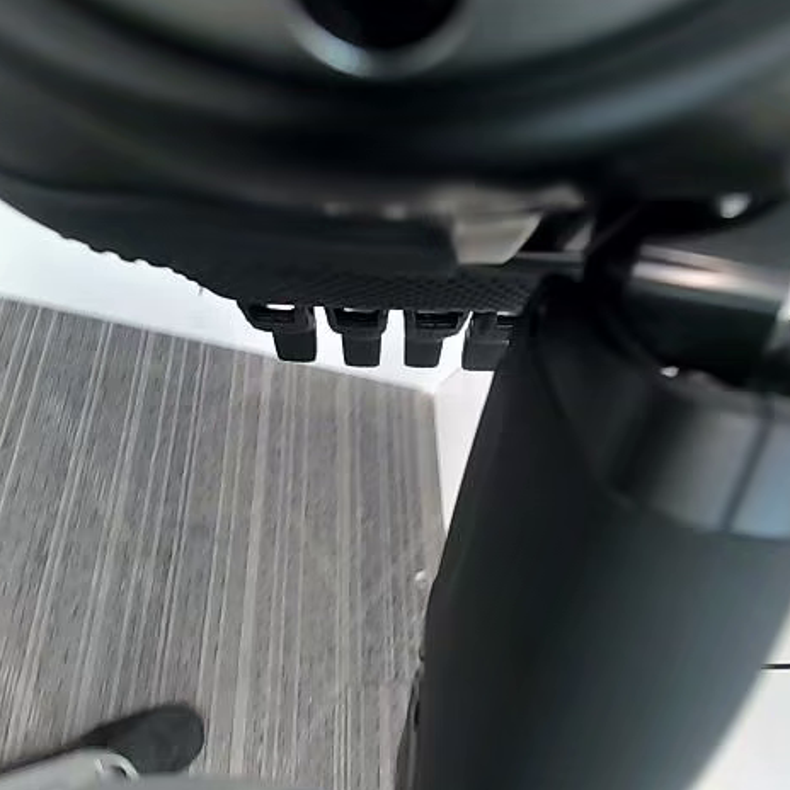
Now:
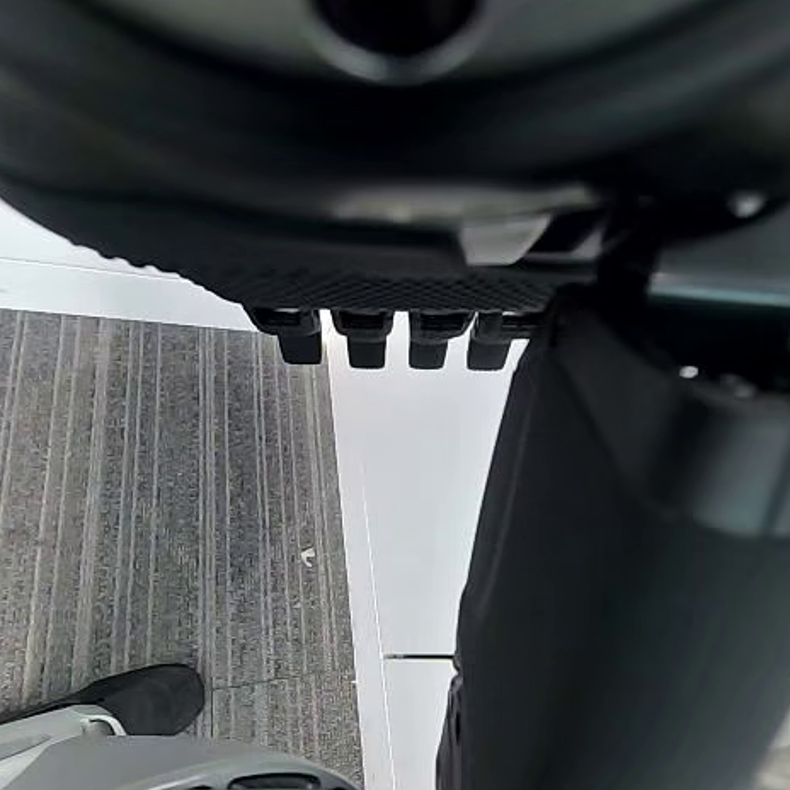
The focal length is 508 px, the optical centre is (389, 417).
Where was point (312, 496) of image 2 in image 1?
[422, 522]
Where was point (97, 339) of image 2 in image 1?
[262, 371]
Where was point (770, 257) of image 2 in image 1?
moved
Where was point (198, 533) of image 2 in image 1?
[335, 547]
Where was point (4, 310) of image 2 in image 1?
[192, 339]
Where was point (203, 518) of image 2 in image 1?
[339, 534]
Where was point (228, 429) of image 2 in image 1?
[360, 460]
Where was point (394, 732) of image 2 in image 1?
hidden
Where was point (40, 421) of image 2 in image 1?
[218, 436]
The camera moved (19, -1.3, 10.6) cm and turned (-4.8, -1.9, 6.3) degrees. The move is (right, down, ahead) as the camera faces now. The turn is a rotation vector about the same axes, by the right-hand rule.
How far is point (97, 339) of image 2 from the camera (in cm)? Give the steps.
In image 1: (262, 371)
Lens distortion: small
With the camera's turn undone = (262, 371) rotated by (4.8, 1.9, -6.3) degrees = (272, 342)
Shift in x = 272 - 97 = 175 px
Pixels from centre = 272 - 389 = -117 px
Depth = (focal length · move right - pixels from centre · move ahead) / shift = (508 · 19 - (-117) · 10.6) / 175 = (9652 - (-1240.2)) / 175 = 10892.2 / 175 = 62.2 cm
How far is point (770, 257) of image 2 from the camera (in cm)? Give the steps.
In image 1: it moved, so can't triangulate
Depth by eye ≈ 4.8 cm
